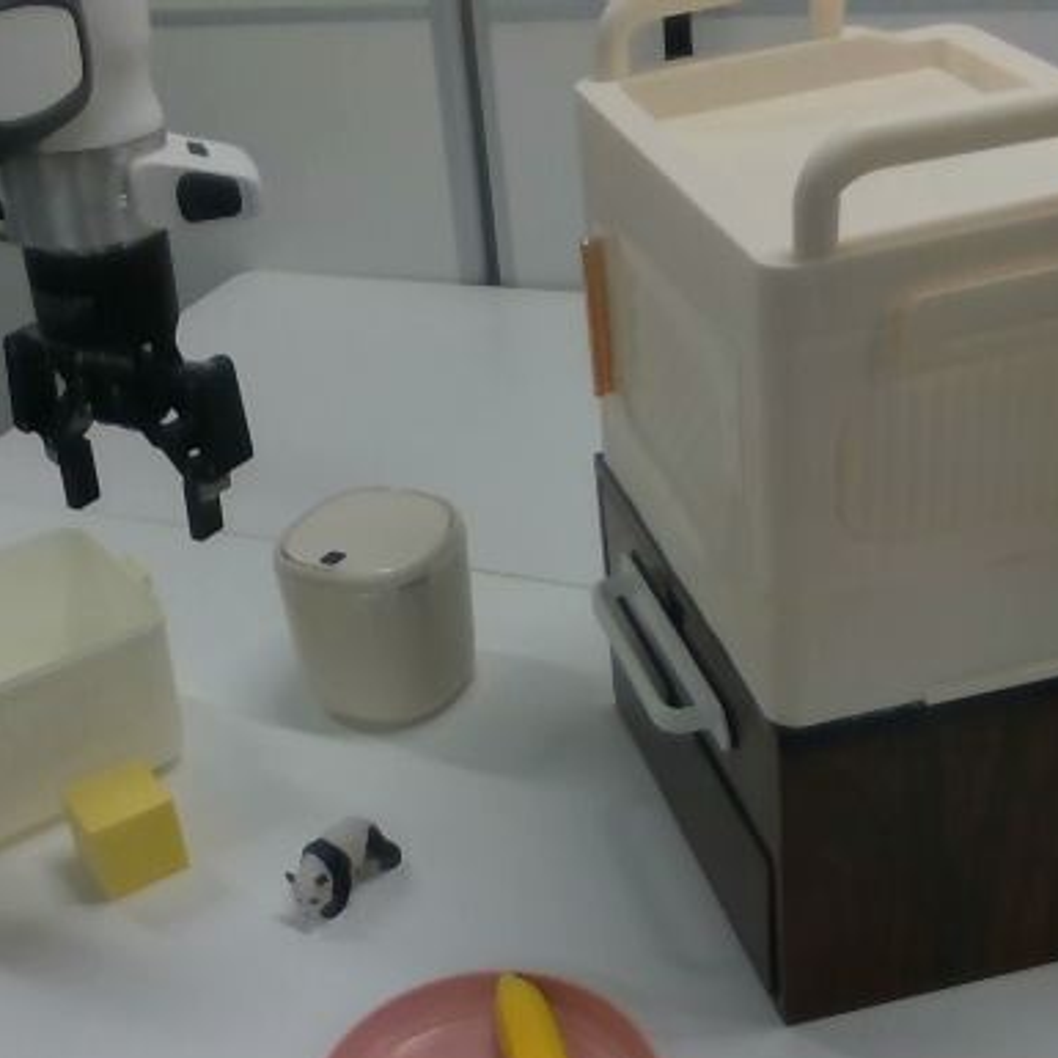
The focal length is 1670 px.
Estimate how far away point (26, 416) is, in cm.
94.4
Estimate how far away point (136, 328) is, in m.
0.859
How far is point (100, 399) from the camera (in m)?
0.906
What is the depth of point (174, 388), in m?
0.895
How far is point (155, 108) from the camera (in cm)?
82.8
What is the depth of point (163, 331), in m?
0.871
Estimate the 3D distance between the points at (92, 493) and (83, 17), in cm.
28.6
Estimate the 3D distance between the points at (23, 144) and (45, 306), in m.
0.114
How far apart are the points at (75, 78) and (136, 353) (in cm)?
15.6
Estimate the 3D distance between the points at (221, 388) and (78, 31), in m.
0.192
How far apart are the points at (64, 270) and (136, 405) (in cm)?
8.1
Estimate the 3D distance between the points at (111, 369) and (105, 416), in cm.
3.1
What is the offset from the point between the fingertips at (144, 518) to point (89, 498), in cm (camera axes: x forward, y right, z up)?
2.1, -3.6, 1.3
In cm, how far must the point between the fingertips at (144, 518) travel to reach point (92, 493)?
4.4
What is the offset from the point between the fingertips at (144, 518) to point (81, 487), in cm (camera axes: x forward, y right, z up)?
1.3, -3.9, 1.9
